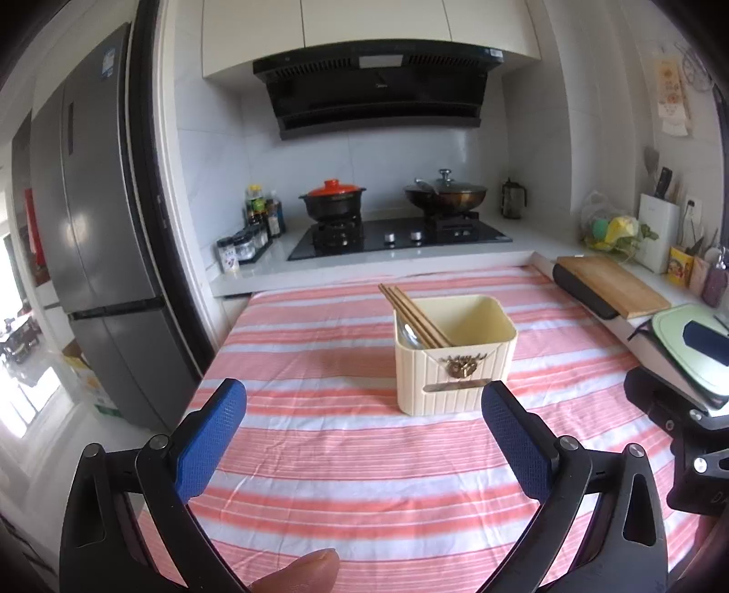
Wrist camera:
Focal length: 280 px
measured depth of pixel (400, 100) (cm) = 90
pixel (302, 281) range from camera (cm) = 78
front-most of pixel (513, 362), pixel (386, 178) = pixel (513, 362)
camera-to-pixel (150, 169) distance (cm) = 54
